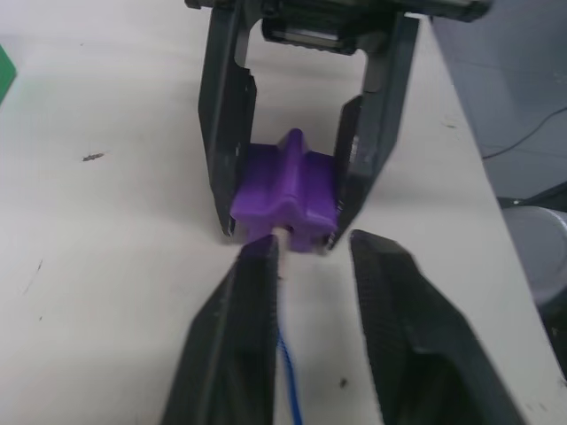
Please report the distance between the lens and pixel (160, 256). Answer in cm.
11 cm
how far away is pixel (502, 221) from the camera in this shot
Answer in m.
0.14 m
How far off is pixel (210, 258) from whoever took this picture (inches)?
4 in
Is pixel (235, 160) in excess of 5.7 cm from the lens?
Yep
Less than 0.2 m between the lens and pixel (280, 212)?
Yep
